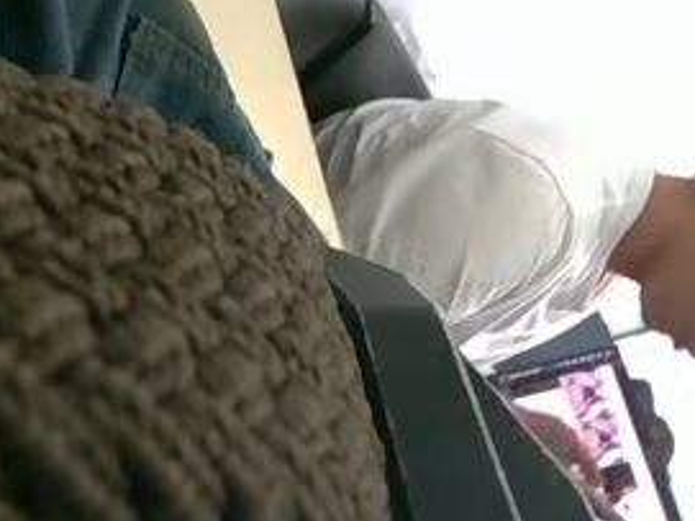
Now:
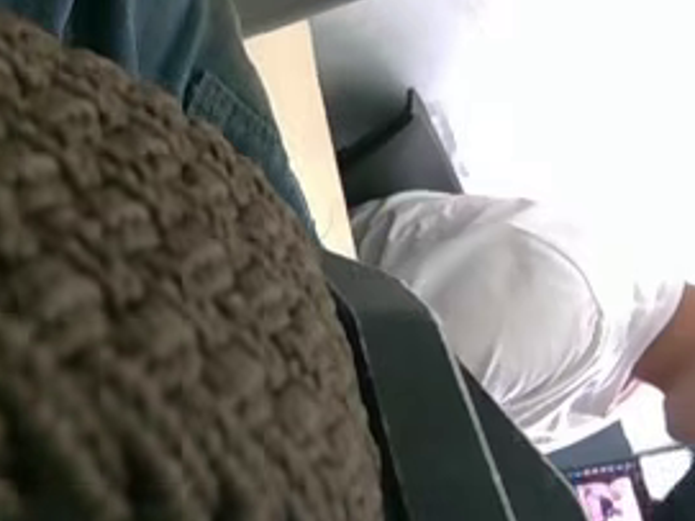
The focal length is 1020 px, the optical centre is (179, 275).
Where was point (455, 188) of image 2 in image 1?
[421, 93]
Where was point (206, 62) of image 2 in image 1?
[141, 7]
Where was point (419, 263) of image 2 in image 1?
[386, 175]
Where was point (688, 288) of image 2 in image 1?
[658, 178]
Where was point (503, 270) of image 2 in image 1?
[471, 176]
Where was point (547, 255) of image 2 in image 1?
[515, 158]
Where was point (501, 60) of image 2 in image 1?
out of view
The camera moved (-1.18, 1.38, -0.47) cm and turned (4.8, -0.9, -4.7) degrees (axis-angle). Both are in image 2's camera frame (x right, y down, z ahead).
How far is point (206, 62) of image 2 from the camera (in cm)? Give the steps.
In image 1: (141, 7)
Lens distortion: small
With the camera's turn undone = (141, 7) rotated by (-4.8, 0.9, 4.7) degrees = (176, 95)
Shift in y = 95 − 62 = 33 px
Pixels from centre = 95 − 275 = -180 px
Depth = (focal length × move down − pixels from centre × move ahead) ÷ shift = (1020 × 1.38 − (-180) × (-0.47)) ÷ 33 = (1407.6 − 84.6) ÷ 33 = 1323 ÷ 33 = 40.1 cm
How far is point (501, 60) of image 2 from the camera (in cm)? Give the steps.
In image 1: out of view, so can't triangulate
Estimated depth ≈ 101.8 cm
